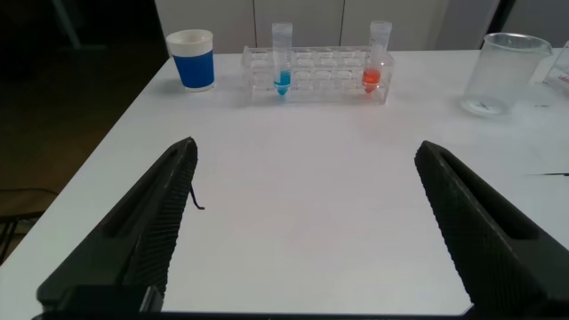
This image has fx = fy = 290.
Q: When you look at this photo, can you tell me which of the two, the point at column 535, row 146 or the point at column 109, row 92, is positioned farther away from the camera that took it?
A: point at column 109, row 92
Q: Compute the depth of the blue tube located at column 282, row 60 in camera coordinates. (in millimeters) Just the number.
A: 449
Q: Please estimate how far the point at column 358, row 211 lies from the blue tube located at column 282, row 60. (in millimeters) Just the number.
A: 264
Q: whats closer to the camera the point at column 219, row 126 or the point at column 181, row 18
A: point at column 219, row 126
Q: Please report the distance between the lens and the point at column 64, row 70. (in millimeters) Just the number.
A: 2560
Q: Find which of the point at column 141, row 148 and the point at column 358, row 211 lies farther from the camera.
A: point at column 141, row 148
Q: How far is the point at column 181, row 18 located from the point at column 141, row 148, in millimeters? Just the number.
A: 1018
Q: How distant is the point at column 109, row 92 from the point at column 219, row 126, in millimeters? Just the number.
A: 2217
